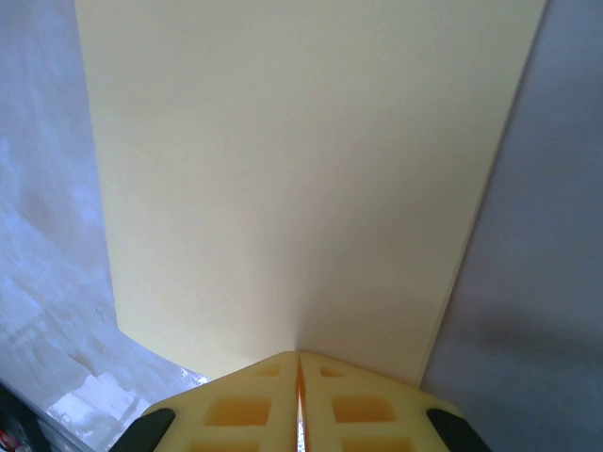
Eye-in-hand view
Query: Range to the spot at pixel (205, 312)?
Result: 10.6 centimetres
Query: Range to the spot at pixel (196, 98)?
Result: 7.8 centimetres
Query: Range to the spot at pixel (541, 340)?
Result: 5.9 centimetres
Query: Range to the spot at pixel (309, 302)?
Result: 8.3 centimetres
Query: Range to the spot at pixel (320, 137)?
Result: 6.7 centimetres
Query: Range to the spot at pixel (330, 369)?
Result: 8.0 centimetres
